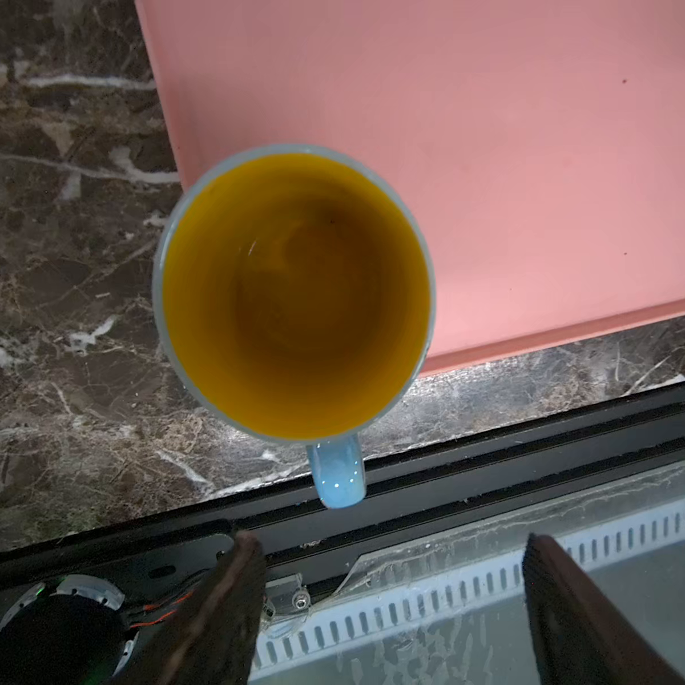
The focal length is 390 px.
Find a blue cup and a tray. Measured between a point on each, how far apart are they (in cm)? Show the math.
Blue cup: pixel (291, 290), depth ≈ 22.0 cm
Tray: pixel (561, 149), depth ≈ 24.1 cm
Difference across the image ≈ 18.4 cm
Depth difference = 24.1 − 22.0 = 2.1 cm
Total distance = √(difference across the image² + depth difference²) = √(18.4² + 2.1²) = 18.5 cm
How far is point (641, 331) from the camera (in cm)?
28.0
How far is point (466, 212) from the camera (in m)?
0.237
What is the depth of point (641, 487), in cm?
30.0
